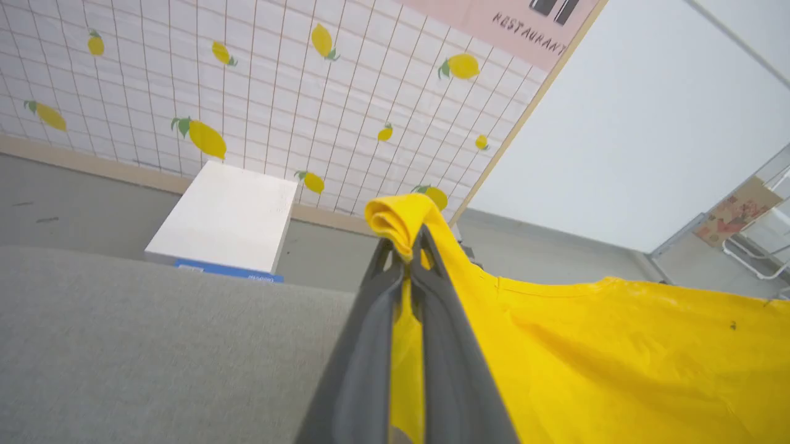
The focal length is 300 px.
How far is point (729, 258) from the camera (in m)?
2.155
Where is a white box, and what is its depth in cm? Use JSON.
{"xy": [225, 216], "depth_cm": 64.8}
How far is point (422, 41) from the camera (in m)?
0.587
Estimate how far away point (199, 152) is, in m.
0.719
